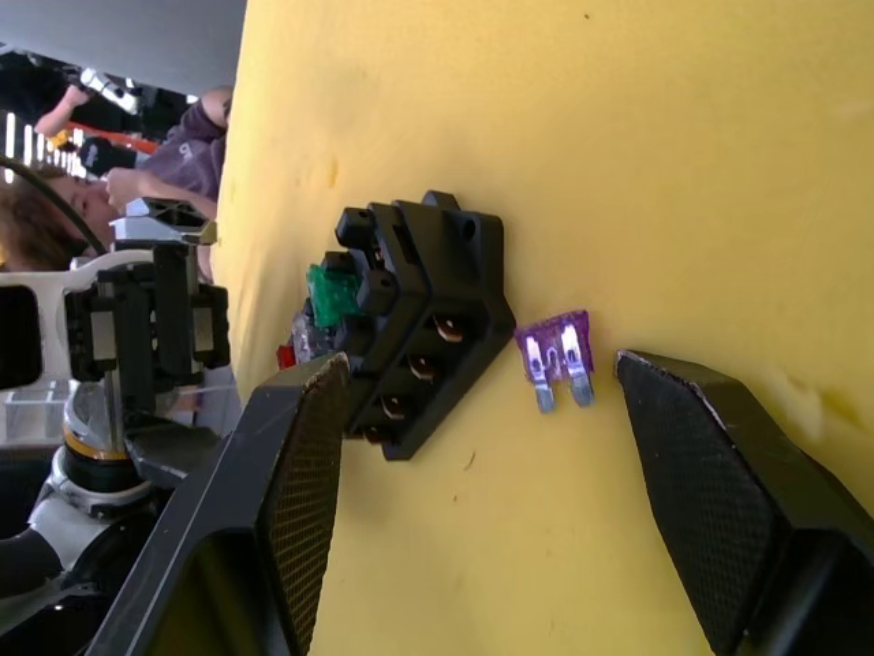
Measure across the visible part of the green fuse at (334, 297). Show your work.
True span ≈ 1.5 cm
Endpoints: (332, 270), (337, 325)
Span in the image = √((337 - 332)² + (325 - 270)²) = 55 px
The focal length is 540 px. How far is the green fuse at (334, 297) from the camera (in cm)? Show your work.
Distance = focal length × true span / span in the image = 540 × 1.5 / 55 = 14.7 cm
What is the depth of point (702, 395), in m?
0.074
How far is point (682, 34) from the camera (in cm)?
8.9
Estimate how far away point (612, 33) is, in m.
0.103
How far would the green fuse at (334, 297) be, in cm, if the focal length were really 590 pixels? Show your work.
Distance = focal length × true span / span in the image = 590 × 1.5 / 55 = 16.1 cm
